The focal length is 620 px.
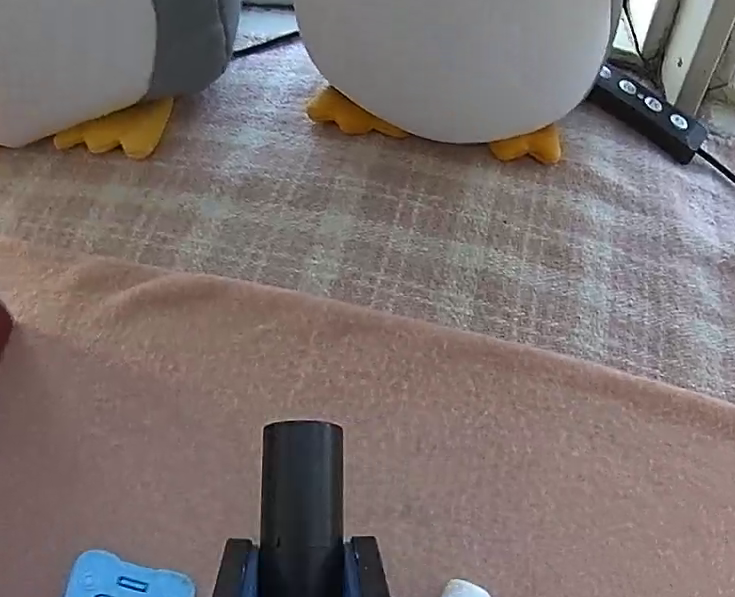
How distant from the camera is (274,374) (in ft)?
0.640

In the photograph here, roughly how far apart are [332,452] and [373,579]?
0.094 feet

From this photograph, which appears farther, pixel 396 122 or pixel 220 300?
pixel 396 122

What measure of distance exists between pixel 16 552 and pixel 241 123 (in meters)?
0.195

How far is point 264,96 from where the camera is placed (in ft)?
0.891

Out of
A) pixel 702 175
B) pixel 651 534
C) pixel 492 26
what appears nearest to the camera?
pixel 651 534

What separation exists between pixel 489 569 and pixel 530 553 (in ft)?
0.044

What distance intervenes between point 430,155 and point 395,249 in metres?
0.051

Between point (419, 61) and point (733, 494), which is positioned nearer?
point (733, 494)

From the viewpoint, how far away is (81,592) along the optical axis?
145 millimetres

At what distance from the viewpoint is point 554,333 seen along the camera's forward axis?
0.674ft

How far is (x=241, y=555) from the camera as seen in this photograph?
4.16 inches

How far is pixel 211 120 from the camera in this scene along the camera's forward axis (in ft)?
0.865

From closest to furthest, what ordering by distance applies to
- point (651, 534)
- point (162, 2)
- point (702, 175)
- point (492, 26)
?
point (651, 534)
point (492, 26)
point (162, 2)
point (702, 175)

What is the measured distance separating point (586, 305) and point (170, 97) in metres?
0.198

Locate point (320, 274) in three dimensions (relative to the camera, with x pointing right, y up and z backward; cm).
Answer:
(-1.6, 0.9, -21.8)

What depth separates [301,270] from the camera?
0.719 feet

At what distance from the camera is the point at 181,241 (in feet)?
0.744

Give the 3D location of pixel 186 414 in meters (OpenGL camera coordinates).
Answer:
(-0.058, -0.036, -0.188)

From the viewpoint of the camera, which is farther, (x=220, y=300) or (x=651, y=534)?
(x=220, y=300)

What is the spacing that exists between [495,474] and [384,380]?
46mm

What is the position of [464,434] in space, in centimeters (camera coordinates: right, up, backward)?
(3.0, -4.1, -18.4)

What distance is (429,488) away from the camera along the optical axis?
0.575 ft
